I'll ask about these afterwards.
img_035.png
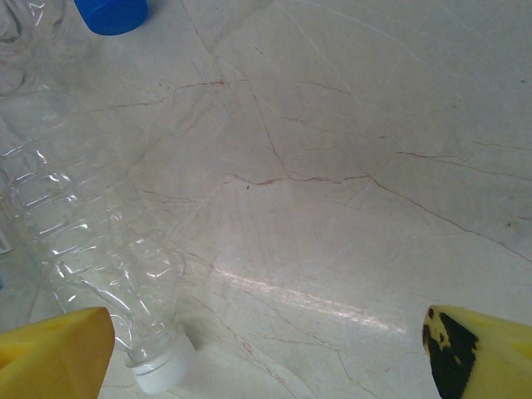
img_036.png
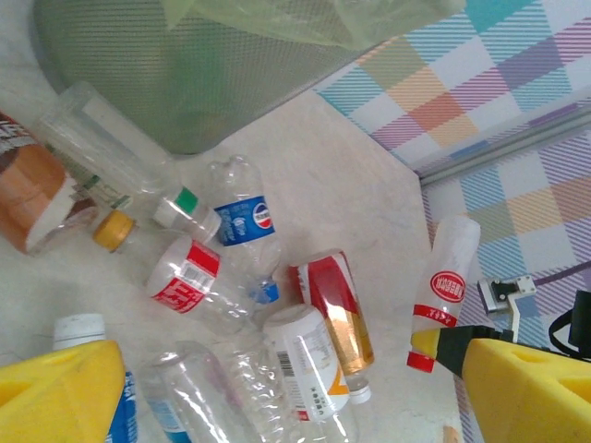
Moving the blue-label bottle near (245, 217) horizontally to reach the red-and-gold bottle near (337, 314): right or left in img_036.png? right
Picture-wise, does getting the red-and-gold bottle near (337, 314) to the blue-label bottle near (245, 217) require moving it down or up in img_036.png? up
